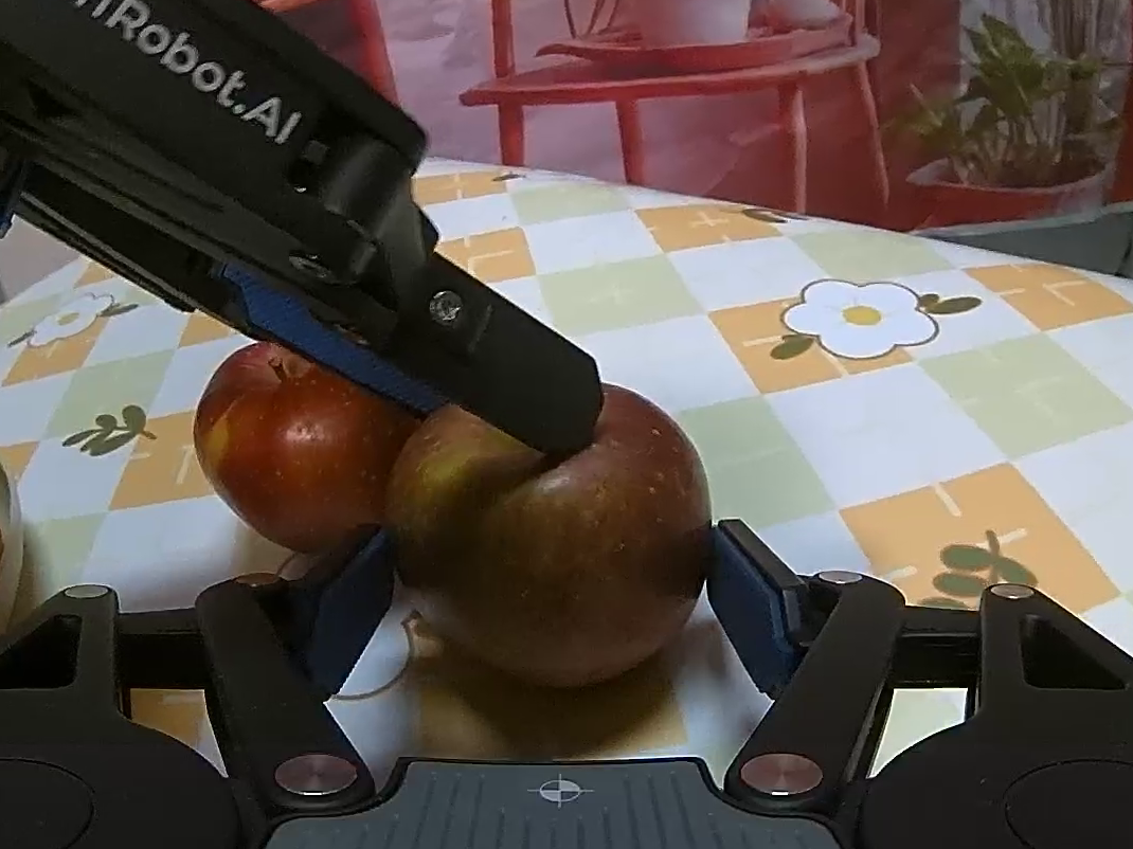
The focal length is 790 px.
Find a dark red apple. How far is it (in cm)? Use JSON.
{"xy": [560, 571], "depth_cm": 12.1}
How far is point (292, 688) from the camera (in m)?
0.07
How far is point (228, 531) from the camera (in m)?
0.22
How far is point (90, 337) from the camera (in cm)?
35.5
